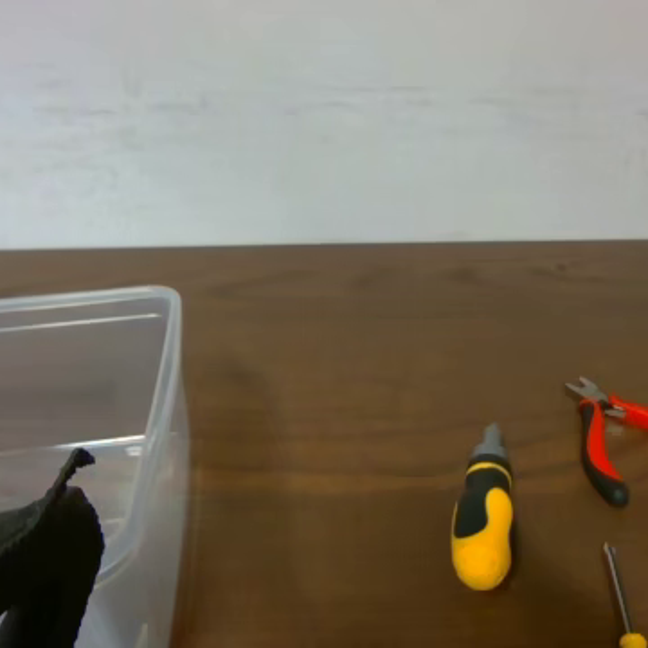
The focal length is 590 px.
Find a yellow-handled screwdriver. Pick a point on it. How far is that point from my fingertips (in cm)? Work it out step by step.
Where the fingertips would meet: pixel (371, 536), depth: about 9.5 cm
Yellow-handled screwdriver: pixel (483, 510), depth: about 27.3 cm
Forward = object depth - fingertip depth = 27.3 - 9.5 = 17.8 cm
Right of the fingertips: about 5.2 cm
Down from the fingertips: about 5.3 cm
Straight-line distance = sqrt(forward^2 + right^2 + down^2) = sqrt(17.8^2 + 5.2^2 + 5.3^2) = 19.3 cm
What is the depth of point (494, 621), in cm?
25.6
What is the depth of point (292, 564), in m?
0.284
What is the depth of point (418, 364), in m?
0.428
